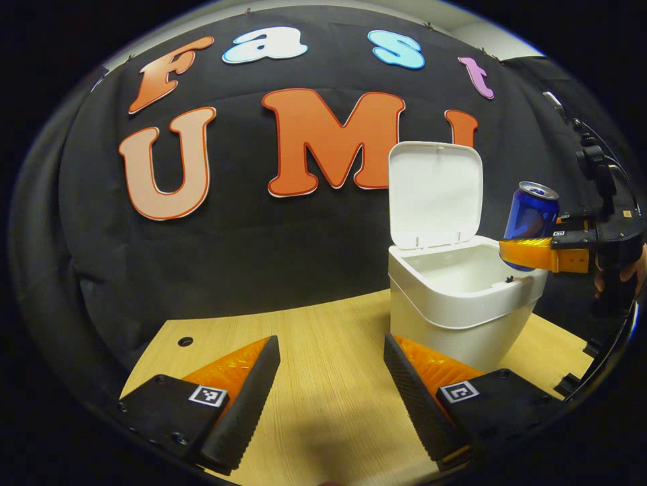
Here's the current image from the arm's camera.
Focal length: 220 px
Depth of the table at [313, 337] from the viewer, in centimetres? 51 centimetres
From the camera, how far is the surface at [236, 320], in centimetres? 59 centimetres
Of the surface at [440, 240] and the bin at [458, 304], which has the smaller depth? The bin at [458, 304]
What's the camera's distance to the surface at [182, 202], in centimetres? 45 centimetres
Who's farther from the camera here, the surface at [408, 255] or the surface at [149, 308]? The surface at [149, 308]
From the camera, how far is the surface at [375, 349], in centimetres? 44 centimetres
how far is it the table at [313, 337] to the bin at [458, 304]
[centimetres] 42 centimetres
